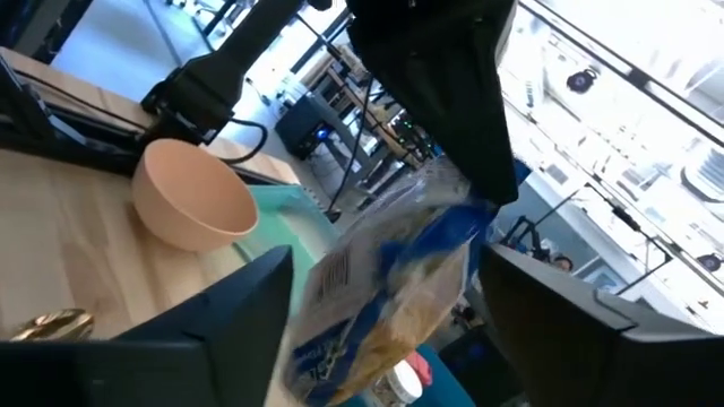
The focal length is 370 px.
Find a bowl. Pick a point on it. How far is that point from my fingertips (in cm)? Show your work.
Where the fingertips would meet: pixel (396, 263), depth ≈ 10.9 cm
Bowl: pixel (195, 204), depth ≈ 48.3 cm
Forward = object depth - fingertip depth = 48.3 - 10.9 = 37.4 cm
Right of the fingertips ≈ -22.8 cm
Down from the fingertips ≈ -1.3 cm
Distance = √(forward² + right² + down²) = √(37.4² + (-22.8)² + (-1.3)²) = 43.8 cm
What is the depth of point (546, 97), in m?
4.161
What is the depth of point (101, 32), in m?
2.470
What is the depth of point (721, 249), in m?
3.443
